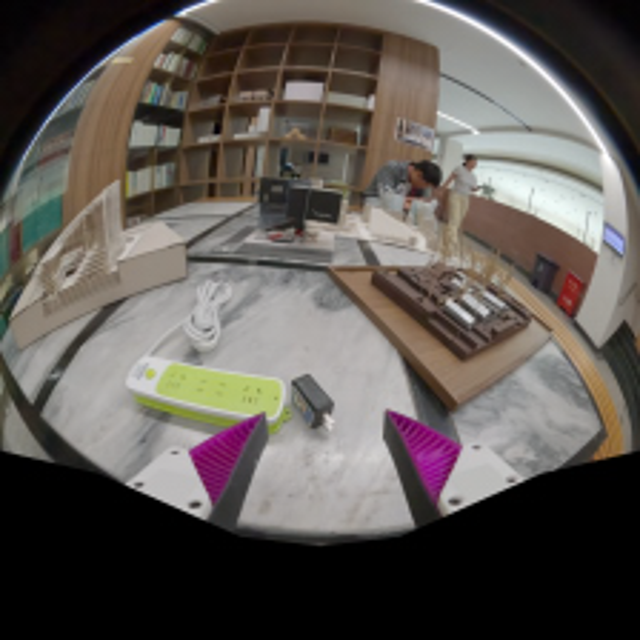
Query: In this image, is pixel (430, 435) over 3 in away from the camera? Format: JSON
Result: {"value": true}
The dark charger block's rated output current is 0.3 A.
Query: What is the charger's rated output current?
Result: The charger's rated output current is 0.3 A.
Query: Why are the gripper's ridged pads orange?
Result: The ridged pads are actually magenta, not orange.
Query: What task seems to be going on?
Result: Probably plugging a charger into a power strip.
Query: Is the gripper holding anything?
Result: No, it's empty.
